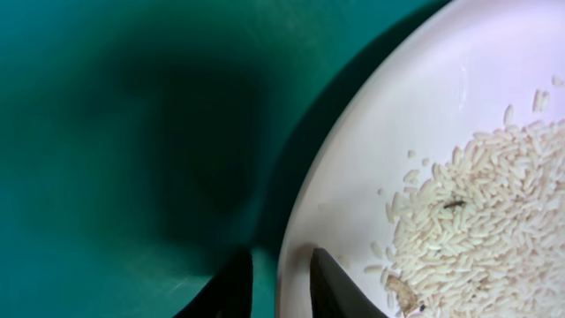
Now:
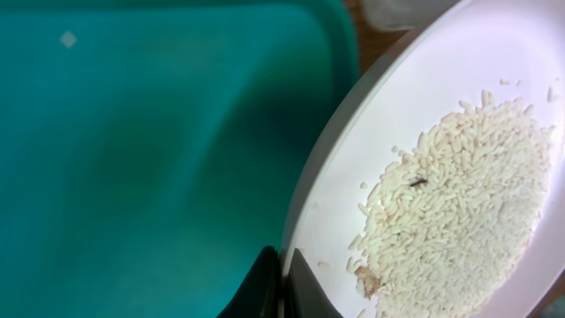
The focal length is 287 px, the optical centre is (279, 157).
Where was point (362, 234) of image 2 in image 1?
moved
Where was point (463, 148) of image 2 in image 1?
moved
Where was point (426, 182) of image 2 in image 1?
moved
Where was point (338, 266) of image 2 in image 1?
moved
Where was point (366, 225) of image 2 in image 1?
moved
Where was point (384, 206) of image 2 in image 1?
moved
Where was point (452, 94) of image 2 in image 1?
moved
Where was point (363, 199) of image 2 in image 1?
moved
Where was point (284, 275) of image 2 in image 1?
on the gripper
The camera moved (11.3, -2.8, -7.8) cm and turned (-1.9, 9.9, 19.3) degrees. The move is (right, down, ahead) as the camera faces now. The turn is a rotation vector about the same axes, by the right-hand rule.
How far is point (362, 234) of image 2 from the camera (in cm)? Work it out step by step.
Match in image 1: it moved, so can't triangulate
Depth by eye ≈ 11.0 cm
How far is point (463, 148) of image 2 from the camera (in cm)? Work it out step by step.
Match in image 1: it moved, so can't triangulate
Depth by eye ≈ 12.2 cm
